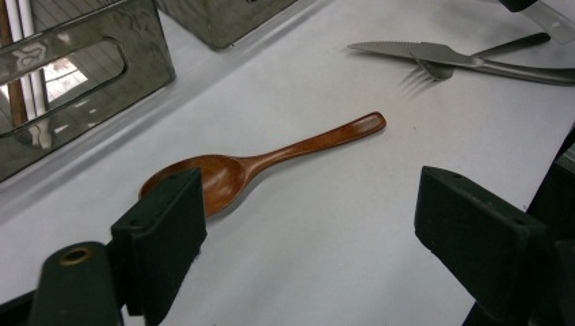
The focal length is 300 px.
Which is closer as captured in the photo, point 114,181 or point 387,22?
point 114,181

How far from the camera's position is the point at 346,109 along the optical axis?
9.46 inches

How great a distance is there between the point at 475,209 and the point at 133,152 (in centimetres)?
20.4

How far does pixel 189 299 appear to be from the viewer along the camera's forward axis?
0.551 feet

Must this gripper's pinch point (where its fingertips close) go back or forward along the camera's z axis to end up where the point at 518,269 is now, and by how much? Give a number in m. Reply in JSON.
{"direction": "back", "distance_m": 0.052}

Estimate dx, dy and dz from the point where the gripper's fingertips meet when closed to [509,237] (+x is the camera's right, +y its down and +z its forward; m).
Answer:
(0.038, 0.008, -0.051)

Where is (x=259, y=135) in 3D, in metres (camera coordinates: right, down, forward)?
(-0.021, -0.021, 0.222)

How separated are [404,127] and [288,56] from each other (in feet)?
0.383

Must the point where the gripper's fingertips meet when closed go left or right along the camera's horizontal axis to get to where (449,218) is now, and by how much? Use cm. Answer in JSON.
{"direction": "right", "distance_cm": 3.5}

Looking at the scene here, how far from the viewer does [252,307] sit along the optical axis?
169 mm

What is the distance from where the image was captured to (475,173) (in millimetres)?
225

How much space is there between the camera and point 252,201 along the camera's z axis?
19.8 centimetres

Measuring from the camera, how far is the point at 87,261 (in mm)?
62

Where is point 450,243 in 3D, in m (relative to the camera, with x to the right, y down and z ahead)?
(0.045, 0.022, 0.080)

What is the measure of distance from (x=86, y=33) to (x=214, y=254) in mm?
144

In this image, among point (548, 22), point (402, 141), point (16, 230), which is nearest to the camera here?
point (16, 230)

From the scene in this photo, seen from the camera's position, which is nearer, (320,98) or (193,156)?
(193,156)

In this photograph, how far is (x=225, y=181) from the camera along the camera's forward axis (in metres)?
0.191

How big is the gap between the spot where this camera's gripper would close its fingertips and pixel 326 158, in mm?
107

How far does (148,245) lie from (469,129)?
259mm

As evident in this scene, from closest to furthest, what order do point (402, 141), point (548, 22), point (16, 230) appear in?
1. point (16, 230)
2. point (402, 141)
3. point (548, 22)

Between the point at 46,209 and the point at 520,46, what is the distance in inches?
16.78

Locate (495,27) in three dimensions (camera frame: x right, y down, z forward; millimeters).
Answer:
(220, -143, 308)

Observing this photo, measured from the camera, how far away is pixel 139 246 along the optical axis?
64 millimetres

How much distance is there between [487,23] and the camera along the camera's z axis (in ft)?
1.017

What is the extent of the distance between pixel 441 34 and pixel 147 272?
0.333m
